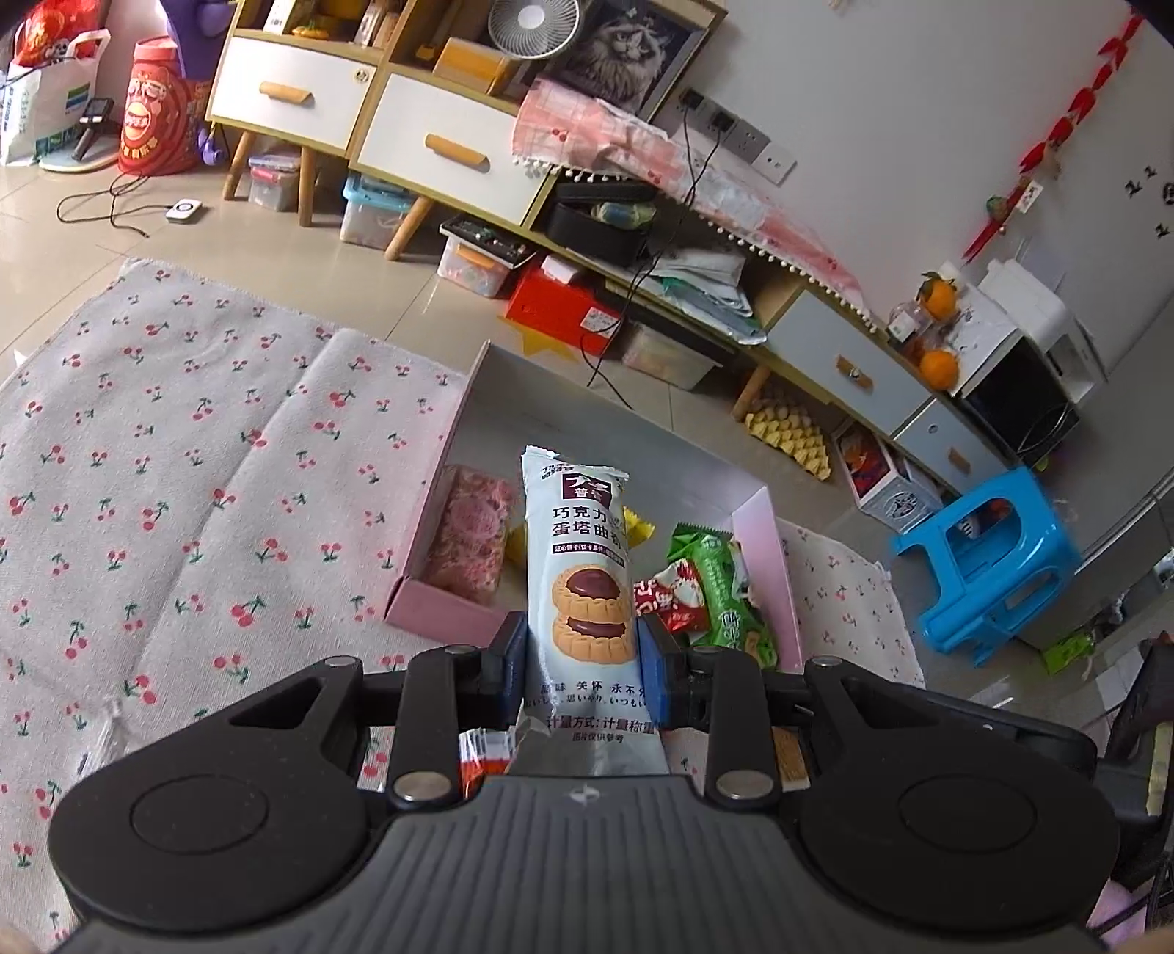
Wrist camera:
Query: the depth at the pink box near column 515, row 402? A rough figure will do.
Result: Seen from the camera, the pink box near column 515, row 402 lies at a depth of 15 in.
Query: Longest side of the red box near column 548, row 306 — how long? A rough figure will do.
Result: The estimated length of the red box near column 548, row 306 is 9 in.
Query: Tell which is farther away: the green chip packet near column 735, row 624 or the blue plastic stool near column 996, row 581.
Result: From the camera's viewpoint, the farther of the green chip packet near column 735, row 624 and the blue plastic stool near column 996, row 581 is the blue plastic stool.
